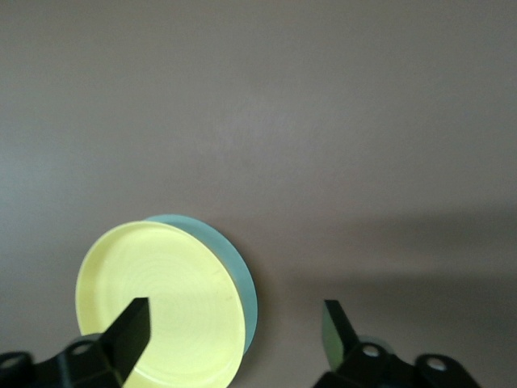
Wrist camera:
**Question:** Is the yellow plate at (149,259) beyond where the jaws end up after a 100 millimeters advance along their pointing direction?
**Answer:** Yes.

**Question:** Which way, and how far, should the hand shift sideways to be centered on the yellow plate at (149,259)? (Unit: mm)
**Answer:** 95 millimeters to the left.

